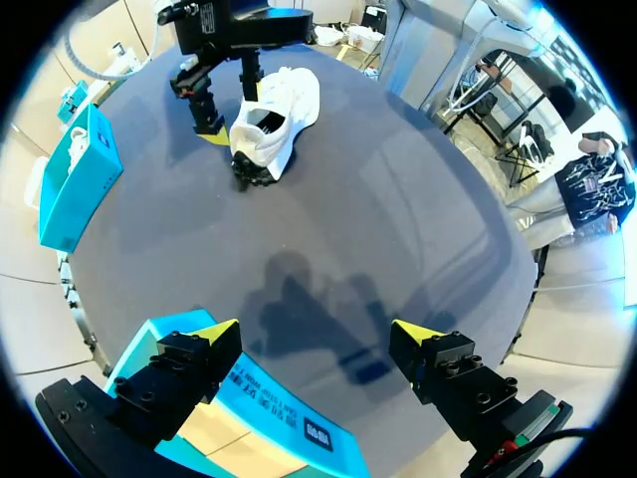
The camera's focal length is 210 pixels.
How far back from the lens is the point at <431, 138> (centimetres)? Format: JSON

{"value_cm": 39.9}

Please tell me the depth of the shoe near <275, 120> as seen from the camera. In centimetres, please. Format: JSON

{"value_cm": 28.8}

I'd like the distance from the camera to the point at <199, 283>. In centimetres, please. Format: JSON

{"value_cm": 30.4}

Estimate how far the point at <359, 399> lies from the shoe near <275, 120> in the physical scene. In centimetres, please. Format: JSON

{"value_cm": 48.5}

